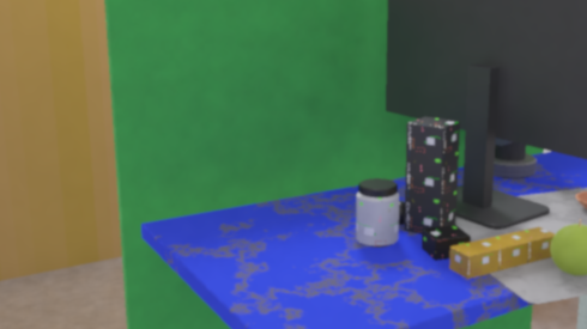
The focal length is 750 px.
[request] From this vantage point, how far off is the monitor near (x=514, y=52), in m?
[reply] 1.30 meters
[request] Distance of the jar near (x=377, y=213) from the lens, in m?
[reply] 1.22 meters
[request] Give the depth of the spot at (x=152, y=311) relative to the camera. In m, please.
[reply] 1.54 meters
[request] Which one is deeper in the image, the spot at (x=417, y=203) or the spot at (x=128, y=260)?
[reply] The spot at (x=128, y=260)
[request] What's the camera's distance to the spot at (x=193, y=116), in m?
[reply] 1.48 meters
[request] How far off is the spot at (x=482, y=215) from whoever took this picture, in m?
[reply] 1.36 meters
